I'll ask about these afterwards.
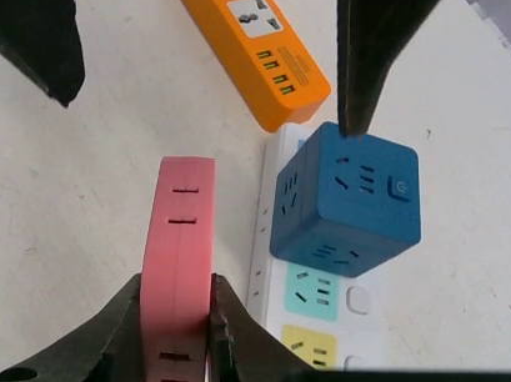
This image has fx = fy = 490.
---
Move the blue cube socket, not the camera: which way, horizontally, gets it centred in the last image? left
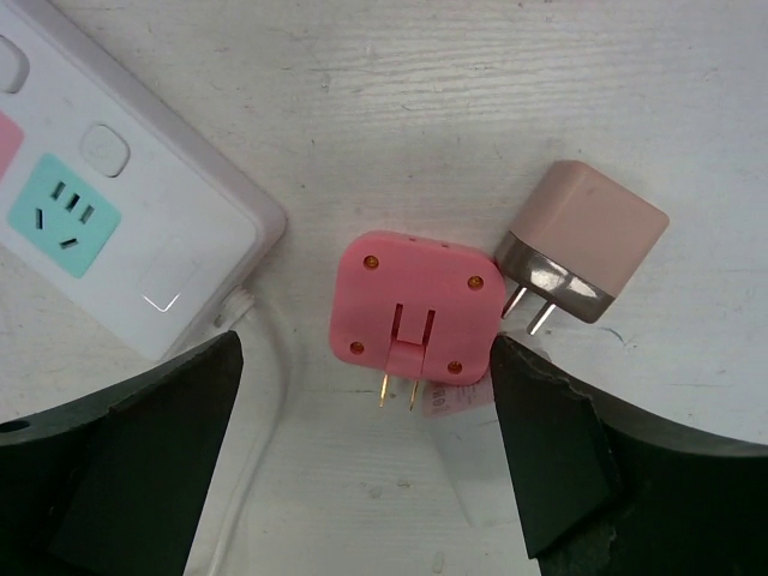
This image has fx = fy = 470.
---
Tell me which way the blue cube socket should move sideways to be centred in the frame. right
